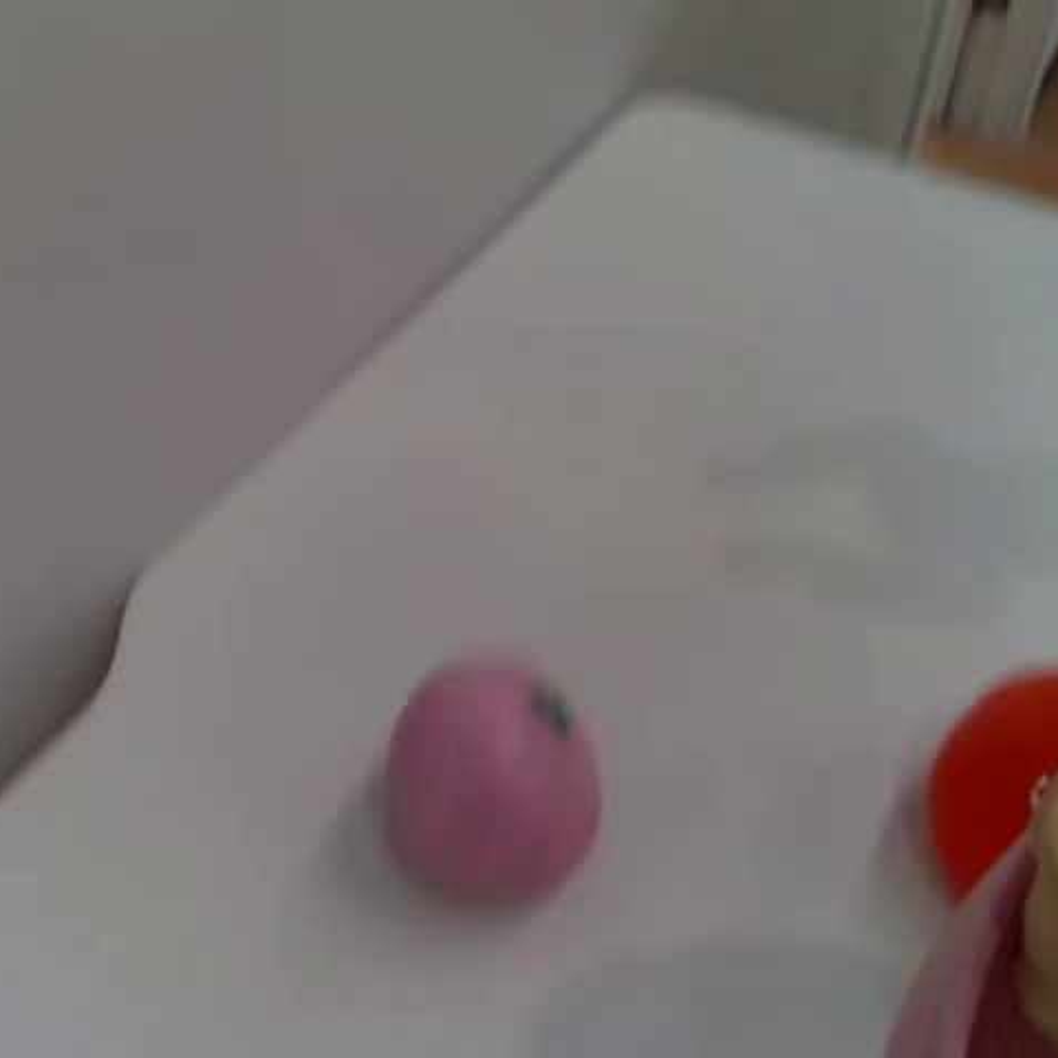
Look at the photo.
[request] What's the actual width across the small pink ball @ <494, 779>?
a) 104mm
b) 35mm
c) 61mm
d) 21mm
[reply] c
